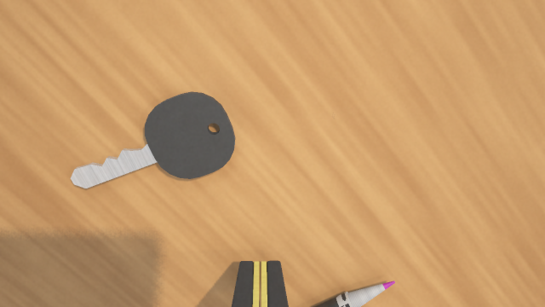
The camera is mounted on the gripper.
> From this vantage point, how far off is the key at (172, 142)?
12.9 cm
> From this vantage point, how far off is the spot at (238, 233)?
14.5 cm
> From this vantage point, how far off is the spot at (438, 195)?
14.2 cm
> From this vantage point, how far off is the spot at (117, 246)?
14.5 cm
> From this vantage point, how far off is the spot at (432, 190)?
14.1 cm
